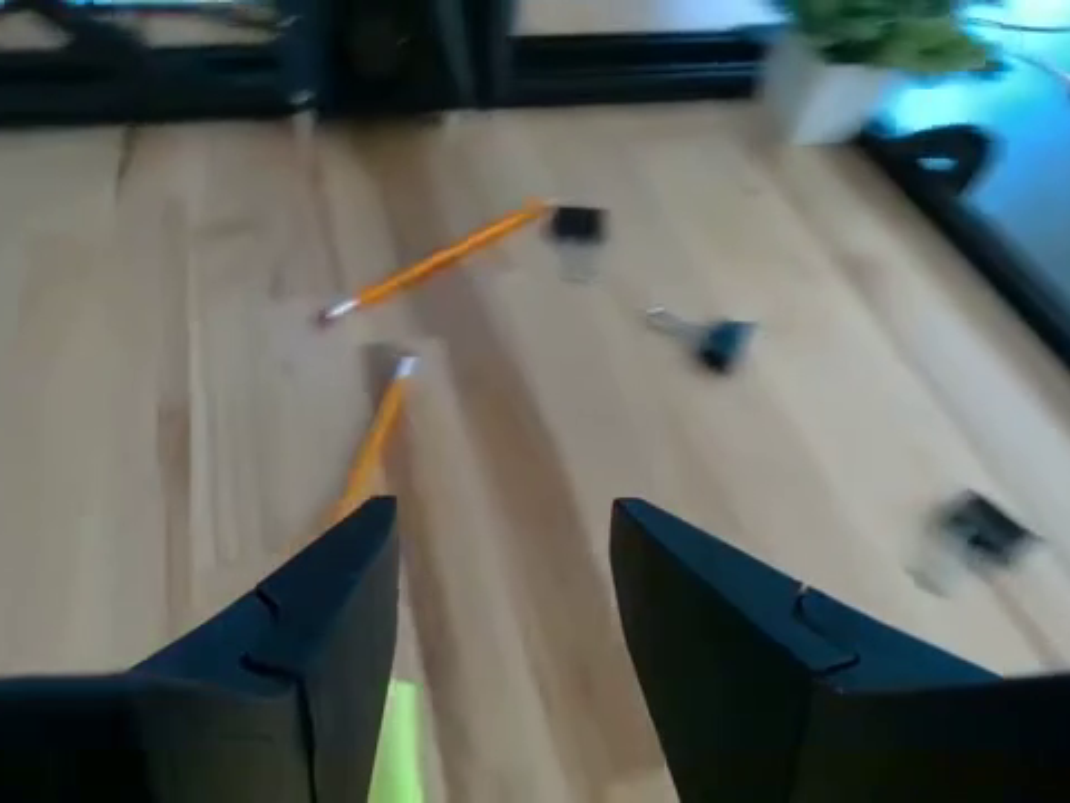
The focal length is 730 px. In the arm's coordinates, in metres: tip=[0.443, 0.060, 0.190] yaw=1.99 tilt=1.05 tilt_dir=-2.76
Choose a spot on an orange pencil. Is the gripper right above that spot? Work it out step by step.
Orange pencil: pixel (538, 208)
Where the gripper would land: (439, 802)
Error right in the picture ≈ 0.060 m
Error up in the picture ≈ 0.349 m
Picture right, in the arm's axes = (cos(yaw), sin(yaw)) = (cos(1.99), sin(1.99)) = (-0.407, 0.913)
Picture up, in the arm's axes = (-sin(yaw), cos(yaw)) = (-0.913, -0.407)
Move = error right · picture right + error up · picture up = 0.060 · (-0.407, 0.913) + 0.349 · (-0.913, -0.407) = (-0.343, -0.087) m
Target = tip + move = (0.443, 0.060) + (-0.343, -0.087) = (0.100, -0.027) m
Distance to move = √((-0.343)² + (-0.087)²) = 0.354 m
Lined up (within 0.02 m)? 0.354 ≥ 0.02, so no
